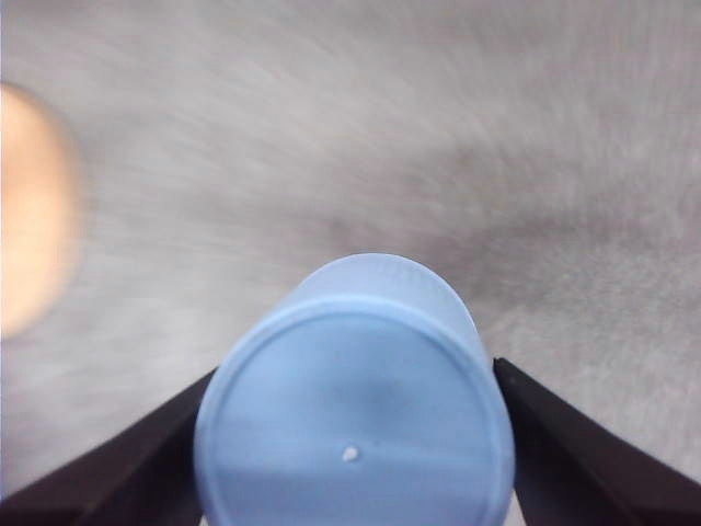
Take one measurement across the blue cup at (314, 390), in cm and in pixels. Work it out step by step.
Physical size ≈ 5.2 cm
Edge pixels: (207, 390), (498, 390)
Apparent size = 498 − 207 = 291 px
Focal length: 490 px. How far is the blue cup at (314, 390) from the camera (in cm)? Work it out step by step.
Distance = focal length × physical size ÷ apparent size = 490 × 5.2 ÷ 291 = 8.8 cm
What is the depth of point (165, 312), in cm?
26.3
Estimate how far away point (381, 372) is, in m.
0.09
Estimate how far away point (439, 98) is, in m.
0.25
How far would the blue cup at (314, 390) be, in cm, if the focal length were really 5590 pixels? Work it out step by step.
Distance = focal length × physical size ÷ apparent size = 5590 × 5.2 ÷ 291 = 99.9 cm
